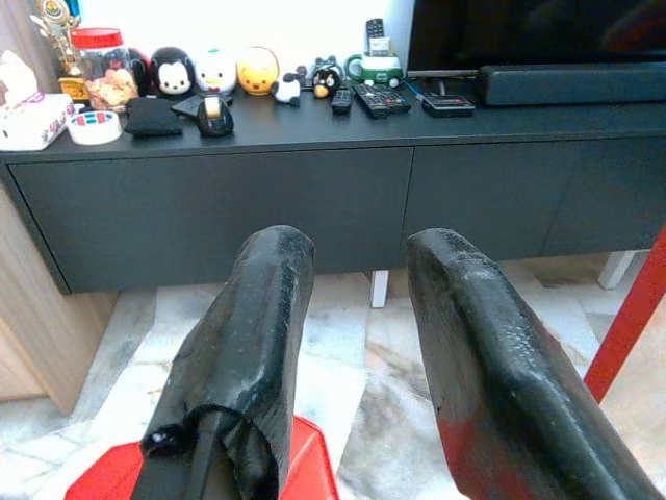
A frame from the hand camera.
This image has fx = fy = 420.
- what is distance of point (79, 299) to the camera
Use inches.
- It's 40.2 inches away.
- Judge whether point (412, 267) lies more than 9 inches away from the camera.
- No.
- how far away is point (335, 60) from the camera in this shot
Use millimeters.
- Close to 1125 millimeters.
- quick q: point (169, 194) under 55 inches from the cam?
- Yes.
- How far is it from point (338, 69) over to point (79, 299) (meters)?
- They're about 0.863 meters apart.
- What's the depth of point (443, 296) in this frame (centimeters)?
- Maybe 7.1 centimeters.
